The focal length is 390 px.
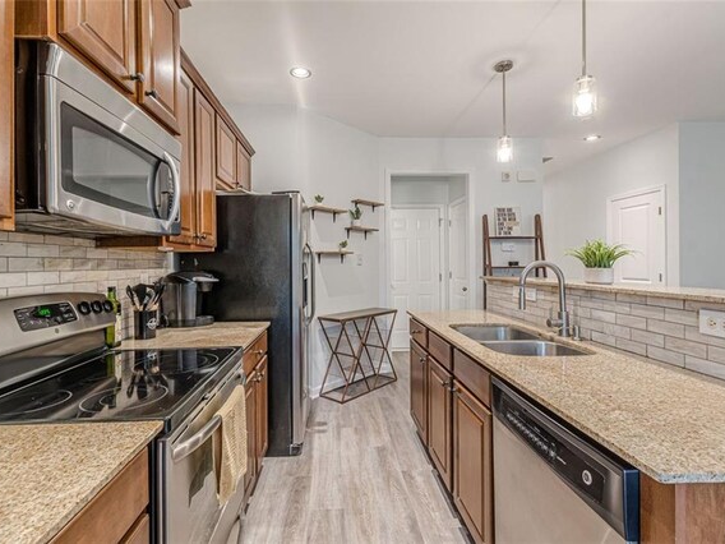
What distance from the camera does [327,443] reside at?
2.78 metres

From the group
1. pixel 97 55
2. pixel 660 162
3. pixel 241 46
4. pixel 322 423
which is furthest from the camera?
pixel 660 162

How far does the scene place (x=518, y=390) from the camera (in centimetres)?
129

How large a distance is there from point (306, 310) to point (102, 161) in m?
1.85

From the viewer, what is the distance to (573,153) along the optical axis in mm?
5535

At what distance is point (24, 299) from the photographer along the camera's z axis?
1.23 metres

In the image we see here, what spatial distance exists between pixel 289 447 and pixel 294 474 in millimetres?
226

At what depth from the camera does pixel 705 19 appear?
2.49 meters

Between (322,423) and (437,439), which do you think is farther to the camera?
(322,423)

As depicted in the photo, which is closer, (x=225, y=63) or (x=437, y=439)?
(x=437, y=439)

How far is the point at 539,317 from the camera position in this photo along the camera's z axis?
7.96 feet

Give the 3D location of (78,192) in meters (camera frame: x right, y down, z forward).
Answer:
(-0.76, -0.21, 1.02)

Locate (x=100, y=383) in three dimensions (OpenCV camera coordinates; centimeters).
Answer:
(-85, 36, 124)

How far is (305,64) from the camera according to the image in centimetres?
286

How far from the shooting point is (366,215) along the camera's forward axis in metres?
4.41

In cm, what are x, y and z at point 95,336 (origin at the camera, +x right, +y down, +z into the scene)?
(-113, 27, 161)

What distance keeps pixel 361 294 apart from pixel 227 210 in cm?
207

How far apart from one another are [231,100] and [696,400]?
369 cm

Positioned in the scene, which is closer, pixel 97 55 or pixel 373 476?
pixel 97 55

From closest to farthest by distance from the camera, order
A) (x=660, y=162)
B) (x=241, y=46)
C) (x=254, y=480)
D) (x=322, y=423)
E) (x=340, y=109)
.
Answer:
(x=254, y=480)
(x=241, y=46)
(x=322, y=423)
(x=340, y=109)
(x=660, y=162)

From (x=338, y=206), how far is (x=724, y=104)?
3.73 metres

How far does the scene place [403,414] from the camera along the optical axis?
10.9 ft

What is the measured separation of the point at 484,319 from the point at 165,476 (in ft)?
6.95
